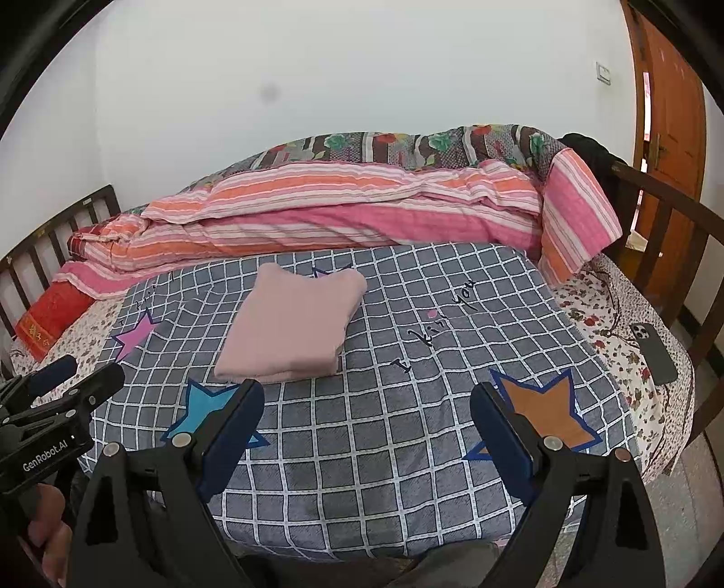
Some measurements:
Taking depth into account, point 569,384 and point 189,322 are 65.9 cm apart.
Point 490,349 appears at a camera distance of 36.9 cm.
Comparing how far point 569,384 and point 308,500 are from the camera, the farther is point 569,384.
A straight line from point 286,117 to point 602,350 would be 95.6 cm long.
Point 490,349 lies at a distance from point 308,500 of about 30.8 cm.
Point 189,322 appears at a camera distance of 47.9 cm.
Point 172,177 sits 80.4 cm from the camera.
